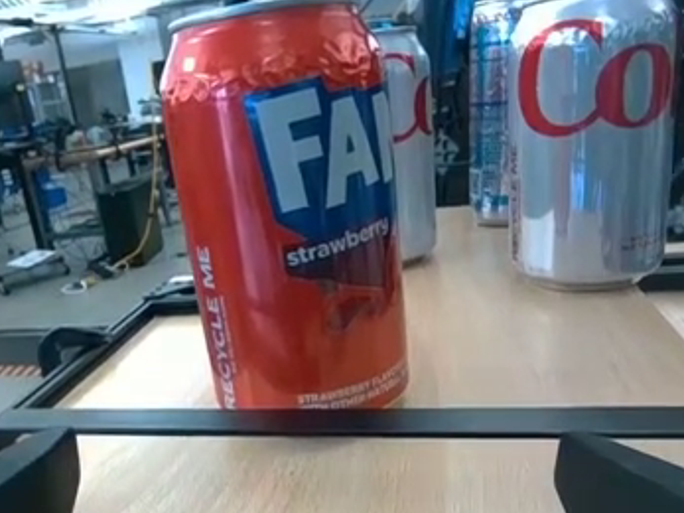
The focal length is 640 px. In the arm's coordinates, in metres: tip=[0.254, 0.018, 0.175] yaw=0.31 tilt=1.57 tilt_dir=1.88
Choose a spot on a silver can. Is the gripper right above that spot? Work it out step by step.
Silver can: at (596, 32)
Going straight down, the gripper lands: below the image
Error right in the image ≈ 0.133 m
Error up in the image ≈ 0.182 m
Image right, in the arm's axes = (cos(yaw), sin(yaw)) = (cos(0.31), sin(0.31)) = (0.952, 0.305)
Image up, in the arm's axes = (-sin(yaw), cos(yaw)) = (-0.305, 0.952)
Move = error right · image right + error up · image up = 0.133 · (0.952, 0.305) + 0.182 · (-0.305, 0.952) = (0.071, 0.214) m
New position = tip + move = (0.254, 0.018) + (0.071, 0.214) = (0.325, 0.232) m
Distance to move = √(0.071² + 0.214²) = 0.225 m
Lined up (within 0.02 m)? 0.225 ≥ 0.02, so no
